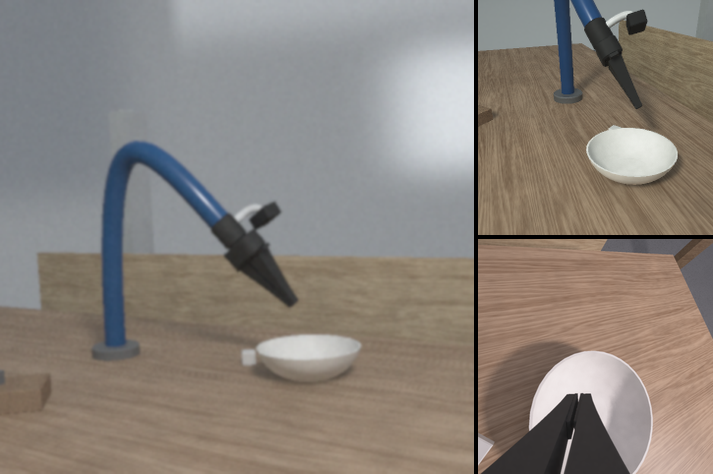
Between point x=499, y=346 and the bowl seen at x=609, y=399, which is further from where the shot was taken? The bowl seen at x=609, y=399
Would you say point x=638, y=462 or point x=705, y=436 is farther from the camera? Point x=705, y=436
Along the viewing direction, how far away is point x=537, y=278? 0.269 m
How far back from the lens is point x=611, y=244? 1.578 m
